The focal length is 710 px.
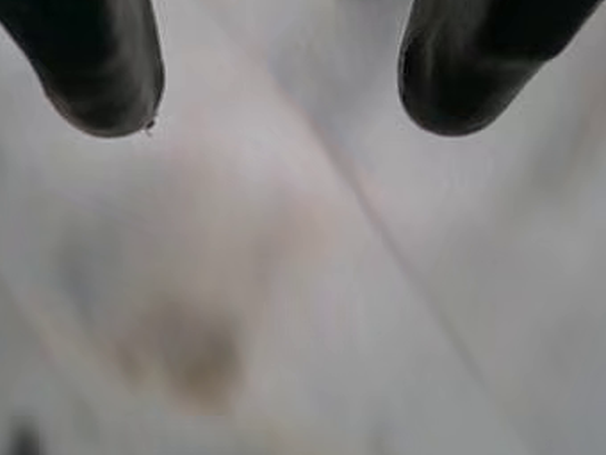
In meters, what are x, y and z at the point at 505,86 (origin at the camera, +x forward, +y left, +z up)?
(0.087, -0.025, 0.017)

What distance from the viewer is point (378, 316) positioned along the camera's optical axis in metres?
0.656

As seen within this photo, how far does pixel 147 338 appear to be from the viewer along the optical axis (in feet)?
2.142

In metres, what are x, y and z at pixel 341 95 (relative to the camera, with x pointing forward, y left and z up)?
(0.615, -0.033, 0.116)

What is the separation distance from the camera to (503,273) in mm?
653

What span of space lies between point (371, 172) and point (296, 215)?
0.076 meters

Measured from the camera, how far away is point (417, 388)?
0.672m

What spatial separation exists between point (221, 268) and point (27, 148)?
0.668 ft

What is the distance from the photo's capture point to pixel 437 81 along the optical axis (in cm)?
9.2

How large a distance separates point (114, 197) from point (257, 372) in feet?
0.670

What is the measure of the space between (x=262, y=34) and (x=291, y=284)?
8.71 inches

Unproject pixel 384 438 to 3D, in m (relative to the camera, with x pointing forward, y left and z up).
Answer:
(0.681, -0.074, -0.192)

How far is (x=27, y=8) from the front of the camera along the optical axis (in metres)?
0.062

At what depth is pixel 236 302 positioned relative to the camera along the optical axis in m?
0.648

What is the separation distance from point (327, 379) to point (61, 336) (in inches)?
9.75

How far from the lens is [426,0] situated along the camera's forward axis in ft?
0.296

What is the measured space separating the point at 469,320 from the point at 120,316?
0.315 meters

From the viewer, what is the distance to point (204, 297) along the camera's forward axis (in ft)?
2.120
